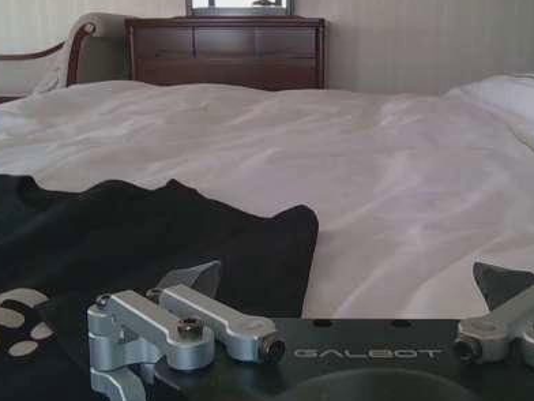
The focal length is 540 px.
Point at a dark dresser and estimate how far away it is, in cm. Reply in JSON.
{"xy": [273, 53], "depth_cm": 303.3}
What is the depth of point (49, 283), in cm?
34.7
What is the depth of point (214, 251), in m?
0.405
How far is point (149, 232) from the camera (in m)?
0.429
